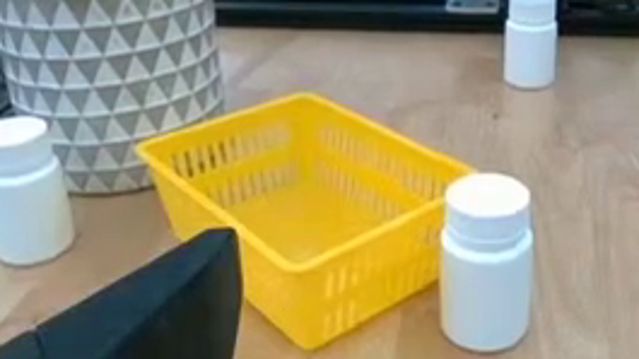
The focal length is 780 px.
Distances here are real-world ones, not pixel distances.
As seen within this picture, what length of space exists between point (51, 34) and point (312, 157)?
16.2 centimetres

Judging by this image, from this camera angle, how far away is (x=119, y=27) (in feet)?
1.466

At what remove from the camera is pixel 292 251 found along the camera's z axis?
42.4 cm

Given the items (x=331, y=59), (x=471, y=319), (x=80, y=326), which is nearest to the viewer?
(x=80, y=326)

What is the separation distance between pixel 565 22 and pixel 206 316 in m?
0.684

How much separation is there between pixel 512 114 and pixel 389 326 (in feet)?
0.849

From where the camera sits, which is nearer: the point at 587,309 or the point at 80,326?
the point at 80,326

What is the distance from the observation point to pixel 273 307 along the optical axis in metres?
0.359

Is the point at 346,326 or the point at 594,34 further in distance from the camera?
the point at 594,34

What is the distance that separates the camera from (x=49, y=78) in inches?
17.84

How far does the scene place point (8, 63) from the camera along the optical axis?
46.2 centimetres

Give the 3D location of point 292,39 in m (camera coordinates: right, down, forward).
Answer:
(-0.023, -0.134, 0.746)

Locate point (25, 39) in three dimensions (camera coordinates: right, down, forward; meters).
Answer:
(-0.160, -0.078, 0.445)

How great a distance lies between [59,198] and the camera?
43.4 cm

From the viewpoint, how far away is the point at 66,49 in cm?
44.5

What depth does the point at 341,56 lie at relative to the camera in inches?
27.47

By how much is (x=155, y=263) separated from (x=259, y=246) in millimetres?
242

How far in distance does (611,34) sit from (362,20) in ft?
0.791

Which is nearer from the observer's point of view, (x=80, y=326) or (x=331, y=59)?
(x=80, y=326)

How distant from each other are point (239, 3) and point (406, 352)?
53.9cm

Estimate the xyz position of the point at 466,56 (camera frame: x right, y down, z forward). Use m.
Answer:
(0.132, -0.109, 0.679)

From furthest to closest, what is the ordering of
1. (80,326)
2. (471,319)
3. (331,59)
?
1. (331,59)
2. (471,319)
3. (80,326)

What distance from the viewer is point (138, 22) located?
45.1cm
